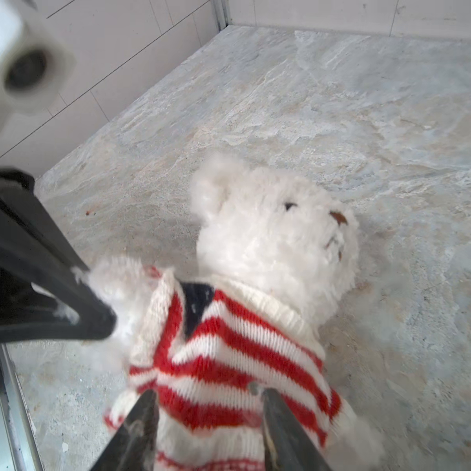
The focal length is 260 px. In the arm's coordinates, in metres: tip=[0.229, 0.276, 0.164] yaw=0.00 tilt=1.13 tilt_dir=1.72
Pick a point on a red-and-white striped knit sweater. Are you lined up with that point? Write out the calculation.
Red-and-white striped knit sweater: at (228, 346)
Where the gripper would land if lowered straight down: (211, 411)
Gap right in the picture: about 0.008 m
Gap up in the picture: about 0.024 m
Picture right, in the arm's axes = (cos(yaw), sin(yaw)) = (cos(0.00), sin(0.00)) = (1.000, 0.000)
Picture up, in the arm's axes = (-sin(yaw), cos(yaw)) = (0.000, 1.000)
Move = gap right * picture right + gap up * picture up = 0.008 * (1.000, 0.000) + 0.024 * (0.000, 1.000) = (0.008, 0.024) m
Target = tip + move = (0.229, 0.276) + (0.008, 0.024) = (0.237, 0.300) m
Distance to move = sqrt(0.008^2 + 0.024^2) = 0.025 m
Lined up (within 0.02 m)? 0.025 >= 0.02, so no
